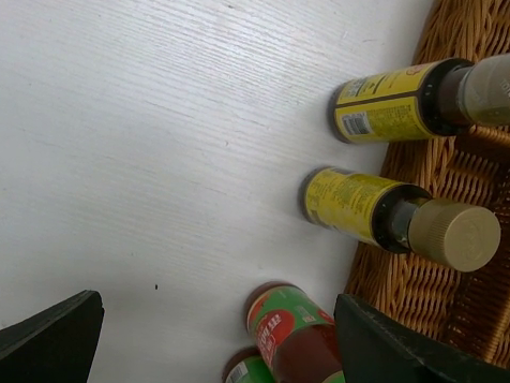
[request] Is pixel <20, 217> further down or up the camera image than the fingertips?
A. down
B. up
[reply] B. up
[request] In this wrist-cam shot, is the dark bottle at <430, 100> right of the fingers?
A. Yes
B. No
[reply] A. Yes
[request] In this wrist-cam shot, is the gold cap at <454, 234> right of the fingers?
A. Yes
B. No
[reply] A. Yes
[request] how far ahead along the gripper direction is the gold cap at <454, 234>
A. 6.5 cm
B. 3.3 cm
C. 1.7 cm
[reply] B. 3.3 cm
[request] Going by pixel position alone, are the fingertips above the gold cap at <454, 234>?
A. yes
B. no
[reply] B. no
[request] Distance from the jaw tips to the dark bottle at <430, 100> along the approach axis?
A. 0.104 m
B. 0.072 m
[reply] A. 0.104 m
